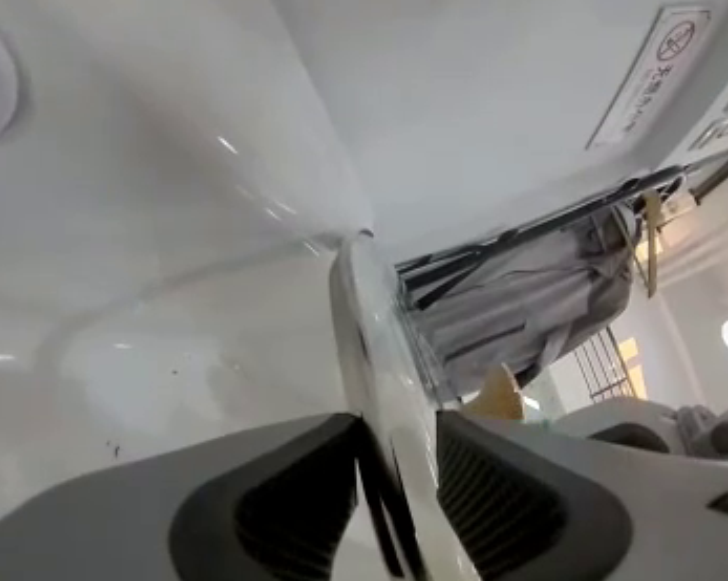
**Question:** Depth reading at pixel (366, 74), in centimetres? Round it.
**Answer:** The depth of pixel (366, 74) is 20 cm.

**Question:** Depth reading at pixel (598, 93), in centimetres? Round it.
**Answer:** The depth of pixel (598, 93) is 28 cm.

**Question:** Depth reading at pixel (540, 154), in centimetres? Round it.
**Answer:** The depth of pixel (540, 154) is 37 cm.

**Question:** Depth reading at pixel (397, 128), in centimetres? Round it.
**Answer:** The depth of pixel (397, 128) is 26 cm.

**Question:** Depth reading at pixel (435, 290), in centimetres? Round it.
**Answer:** The depth of pixel (435, 290) is 59 cm.

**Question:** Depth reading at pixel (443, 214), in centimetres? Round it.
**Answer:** The depth of pixel (443, 214) is 45 cm.

